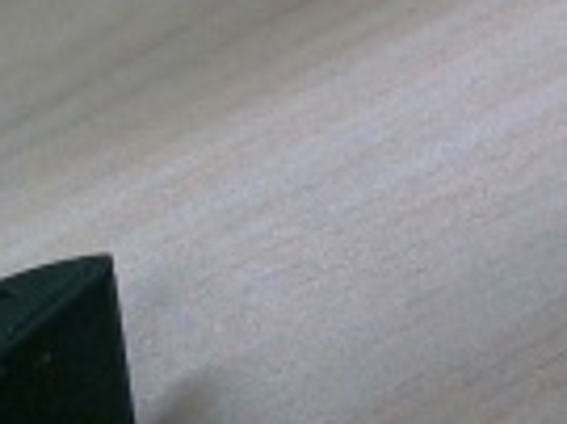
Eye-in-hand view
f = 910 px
Question: From this vantage point, how far off is pixel column 455, row 65? [mm] Number only.
Answer: 155

Question: Tell me how far into the scene pixel column 510, row 119 sits, measured from the camera. [mm] Number only.
Answer: 147

Question: Camera distance of pixel column 174, row 153? [mm] Number only.
Answer: 157

